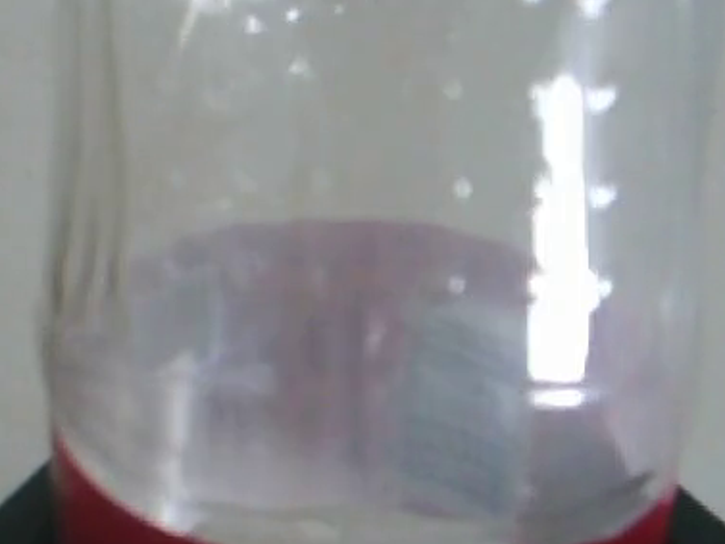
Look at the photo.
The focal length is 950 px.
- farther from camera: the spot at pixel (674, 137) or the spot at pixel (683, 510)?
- the spot at pixel (674, 137)
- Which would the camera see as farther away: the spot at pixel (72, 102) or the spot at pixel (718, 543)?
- the spot at pixel (72, 102)
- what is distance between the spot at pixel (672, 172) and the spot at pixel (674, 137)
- around 13 mm
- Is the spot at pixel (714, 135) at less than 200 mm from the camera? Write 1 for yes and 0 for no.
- 0
